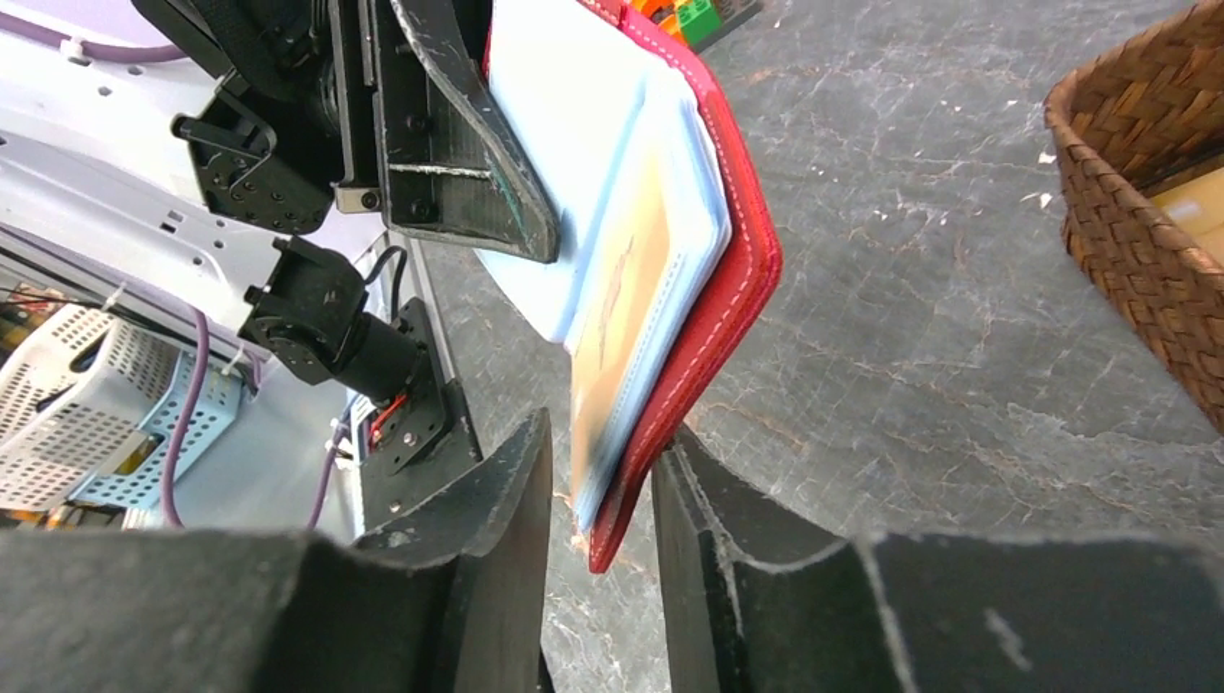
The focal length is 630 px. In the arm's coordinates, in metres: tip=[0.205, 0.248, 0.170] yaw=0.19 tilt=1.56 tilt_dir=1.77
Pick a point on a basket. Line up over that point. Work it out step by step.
Basket: pixel (1136, 104)
Spot straight below the gripper: (837, 590)
Gap right in the picture ≈ 0.161 m
Gap up in the picture ≈ 0.129 m
Picture right, in the arm's axes = (cos(yaw), sin(yaw)) = (cos(0.19), sin(0.19)) = (0.982, 0.189)
Picture up, in the arm's axes = (-sin(yaw), cos(yaw)) = (-0.189, 0.982)
Move = gap right * picture right + gap up * picture up = 0.161 * (0.982, 0.189) + 0.129 * (-0.189, 0.982) = (0.134, 0.157) m
Goal = tip + move = (0.205, 0.248) + (0.134, 0.157) = (0.339, 0.405) m
Distance to move = sqrt(0.134^2 + 0.157^2) = 0.206 m
Lined up to begin with (within 0.02 m)? 0.206 >= 0.02, so no
